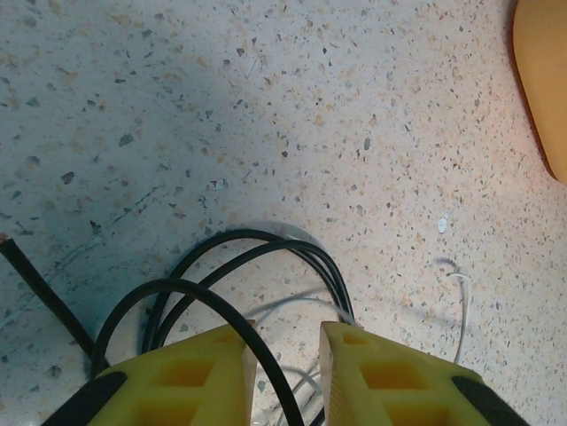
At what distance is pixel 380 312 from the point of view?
6.11 inches

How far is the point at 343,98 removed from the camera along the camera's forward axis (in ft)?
0.461

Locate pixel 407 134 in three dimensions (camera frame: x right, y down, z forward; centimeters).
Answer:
(5.8, -3.6, 16.0)

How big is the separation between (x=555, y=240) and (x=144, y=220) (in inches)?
10.44

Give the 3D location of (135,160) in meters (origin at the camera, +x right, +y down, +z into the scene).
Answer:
(-0.044, -0.016, 0.103)

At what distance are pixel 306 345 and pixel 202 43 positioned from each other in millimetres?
116

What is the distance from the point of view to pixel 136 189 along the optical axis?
0.103 metres

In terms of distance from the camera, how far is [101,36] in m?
0.097

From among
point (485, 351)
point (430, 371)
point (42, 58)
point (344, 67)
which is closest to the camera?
point (430, 371)

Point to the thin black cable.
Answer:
[190,286]

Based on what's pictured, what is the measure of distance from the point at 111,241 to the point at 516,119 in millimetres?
227

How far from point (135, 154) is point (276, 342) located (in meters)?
0.082

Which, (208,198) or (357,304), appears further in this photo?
(357,304)

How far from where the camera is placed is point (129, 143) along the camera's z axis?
102 mm

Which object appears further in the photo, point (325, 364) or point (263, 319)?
point (263, 319)

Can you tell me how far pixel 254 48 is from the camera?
120 millimetres

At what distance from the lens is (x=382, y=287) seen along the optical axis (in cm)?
15.5

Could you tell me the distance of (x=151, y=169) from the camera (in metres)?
0.105
